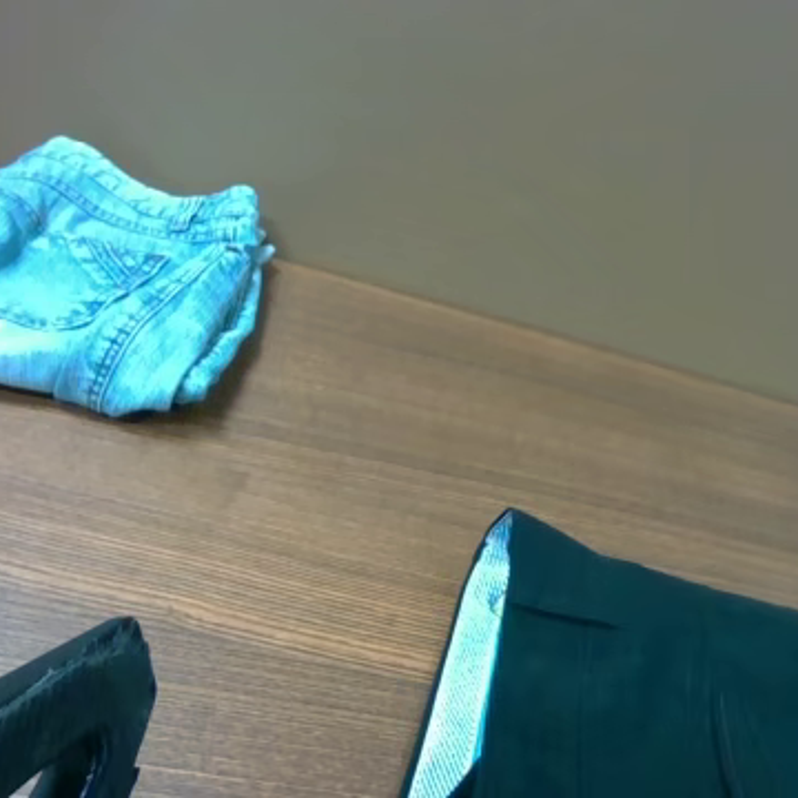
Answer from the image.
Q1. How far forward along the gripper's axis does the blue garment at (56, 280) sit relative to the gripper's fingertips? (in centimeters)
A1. Estimated 33.6 centimeters.

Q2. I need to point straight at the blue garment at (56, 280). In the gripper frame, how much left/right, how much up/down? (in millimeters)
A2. Move the gripper 264 millimeters to the left and 49 millimeters down.

